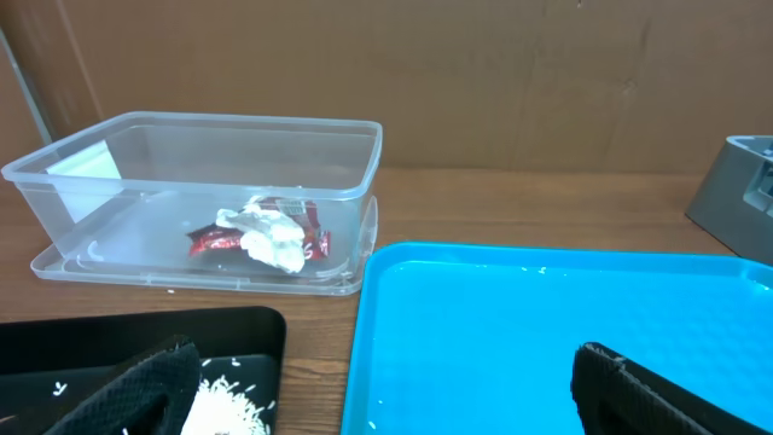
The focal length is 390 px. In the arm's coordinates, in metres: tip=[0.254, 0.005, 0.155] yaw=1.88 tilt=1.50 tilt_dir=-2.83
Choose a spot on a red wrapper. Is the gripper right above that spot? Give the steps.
Red wrapper: at (219, 239)
Where the gripper would land: below the picture
Error right in the picture ≈ -0.144 m
Error up in the picture ≈ 0.225 m
Picture right, in the arm's axes = (cos(yaw), sin(yaw)) = (cos(1.88), sin(1.88)) = (-0.304, 0.953)
Picture up, in the arm's axes = (-sin(yaw), cos(yaw)) = (-0.953, -0.304)
Move = error right · picture right + error up · picture up = -0.144 · (-0.304, 0.953) + 0.225 · (-0.953, -0.304) = (-0.171, -0.206) m
New position = tip + move = (0.254, 0.005) + (-0.171, -0.206) = (0.083, -0.201) m
Length of the move = √((-0.171)² + (-0.206)²) = 0.268 m
Lined up (within 0.02 m)? 0.268 ≥ 0.02, so no
